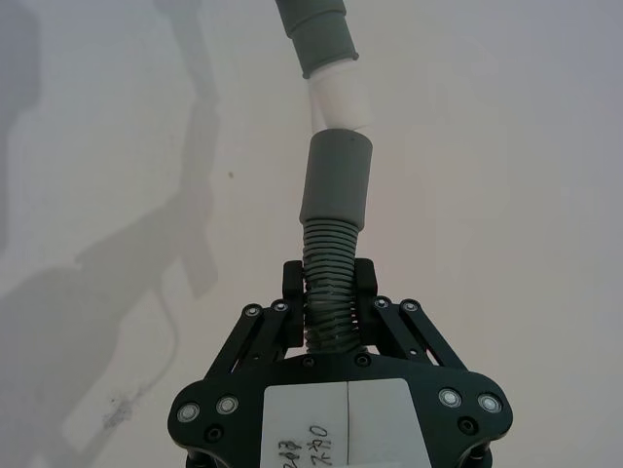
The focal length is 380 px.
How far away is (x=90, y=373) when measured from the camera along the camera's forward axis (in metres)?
0.179

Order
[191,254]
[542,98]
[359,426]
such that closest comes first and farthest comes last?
1. [359,426]
2. [191,254]
3. [542,98]

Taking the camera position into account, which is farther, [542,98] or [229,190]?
[542,98]

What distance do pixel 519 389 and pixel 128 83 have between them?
0.418 metres

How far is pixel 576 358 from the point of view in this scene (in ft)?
1.191

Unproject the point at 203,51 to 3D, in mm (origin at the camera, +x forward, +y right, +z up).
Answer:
(222, -64, 107)

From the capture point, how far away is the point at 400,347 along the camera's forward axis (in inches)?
5.44

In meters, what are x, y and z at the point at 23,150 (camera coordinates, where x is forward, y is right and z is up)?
(0.152, -0.116, 0.033)

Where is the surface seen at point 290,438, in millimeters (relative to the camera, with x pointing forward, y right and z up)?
(98, -6, -53)

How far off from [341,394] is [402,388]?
1.8 cm

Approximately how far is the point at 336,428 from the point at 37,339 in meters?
0.137

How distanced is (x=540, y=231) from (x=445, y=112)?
14.5cm

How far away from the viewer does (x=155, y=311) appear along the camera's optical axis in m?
0.204

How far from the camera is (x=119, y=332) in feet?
0.618

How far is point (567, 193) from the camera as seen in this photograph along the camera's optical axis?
13.86 inches

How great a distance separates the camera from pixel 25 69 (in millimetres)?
152

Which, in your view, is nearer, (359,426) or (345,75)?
(359,426)

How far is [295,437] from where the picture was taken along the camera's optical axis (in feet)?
0.323

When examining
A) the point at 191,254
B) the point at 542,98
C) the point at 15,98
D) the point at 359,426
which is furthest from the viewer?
the point at 542,98

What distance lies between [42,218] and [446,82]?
337mm

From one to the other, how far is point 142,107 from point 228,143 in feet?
0.191

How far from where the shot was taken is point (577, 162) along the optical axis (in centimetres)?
34.8

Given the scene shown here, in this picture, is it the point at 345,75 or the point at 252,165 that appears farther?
the point at 252,165
